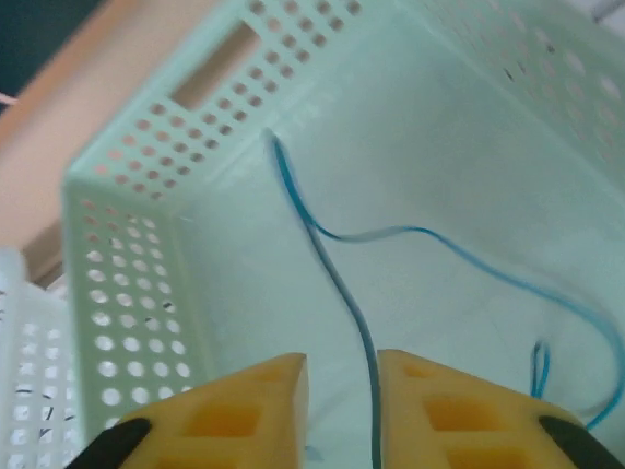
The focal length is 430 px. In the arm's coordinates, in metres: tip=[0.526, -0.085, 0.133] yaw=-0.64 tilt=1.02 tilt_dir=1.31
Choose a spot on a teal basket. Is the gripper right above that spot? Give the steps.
Teal basket: pixel (436, 94)
Spot straight below the gripper: (483, 394)
Offset right in the image ~ 0.000 m
Offset up in the image ~ 0.157 m
Image right, in the arm's axes = (cos(yaw), sin(yaw)) = (cos(-0.64), sin(-0.64)) = (0.802, -0.597)
Image up, in the arm's axes = (-sin(yaw), cos(yaw)) = (0.597, 0.802)
Move = offset right * image right + offset up * image up = 0.000 * (0.802, -0.597) + 0.157 * (0.597, 0.802) = (0.094, 0.126) m
Target = tip + move = (0.526, -0.085) + (0.094, 0.126) = (0.620, 0.041) m
Distance to move = sqrt(0.094**2 + 0.126**2) = 0.157 m
Lined up (within 0.02 m)? 0.157 >= 0.02, so no
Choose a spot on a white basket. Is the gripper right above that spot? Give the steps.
White basket: pixel (31, 431)
Spot straight below the gripper: (483, 394)
Offset right in the image ~ -0.188 m
Offset up in the image ~ -0.012 m
Image right, in the arm's axes = (cos(yaw), sin(yaw)) = (cos(-0.64), sin(-0.64)) = (0.802, -0.597)
Image up, in the arm's axes = (-sin(yaw), cos(yaw)) = (0.597, 0.802)
Move = offset right * image right + offset up * image up = -0.188 * (0.802, -0.597) + (-0.012) * (0.597, 0.802) = (-0.158, 0.103) m
Target = tip + move = (0.526, -0.085) + (-0.158, 0.103) = (0.368, 0.018) m
Distance to move = sqrt((-0.158)**2 + 0.103**2) = 0.189 m
Lined up (within 0.02 m)? 0.189 >= 0.02, so no
